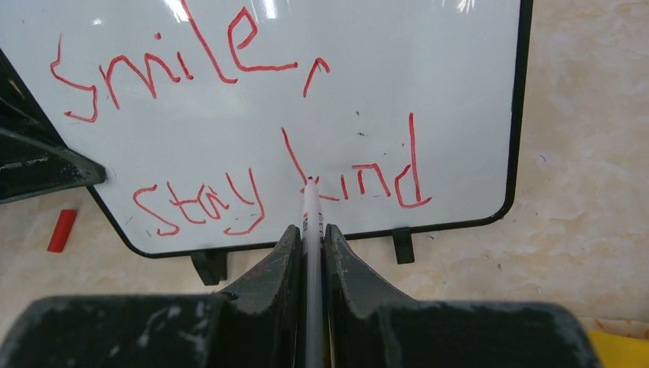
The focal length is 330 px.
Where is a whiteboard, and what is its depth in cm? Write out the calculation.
Pixel: (223, 99)
Edge pixels: (54, 128), (519, 128)
Apparent size = 519 - 54 = 465 px
Actual size ≈ 29.7 cm
Depth = focal length · actual size / apparent size = 330 · 29.7 / 465 = 21.1 cm
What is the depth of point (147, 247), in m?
0.272
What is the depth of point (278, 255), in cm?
10.6
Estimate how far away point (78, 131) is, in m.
0.221
